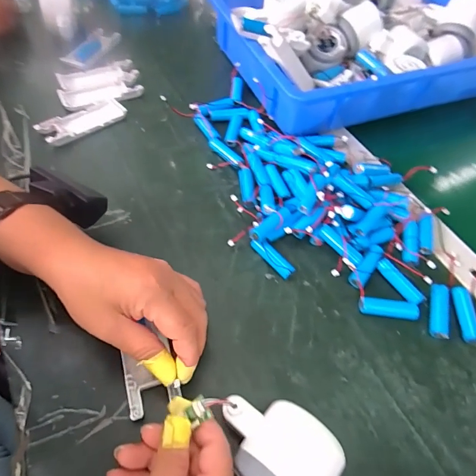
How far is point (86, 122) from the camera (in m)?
0.45
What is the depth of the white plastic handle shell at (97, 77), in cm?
50.8
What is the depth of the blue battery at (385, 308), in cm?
33.3
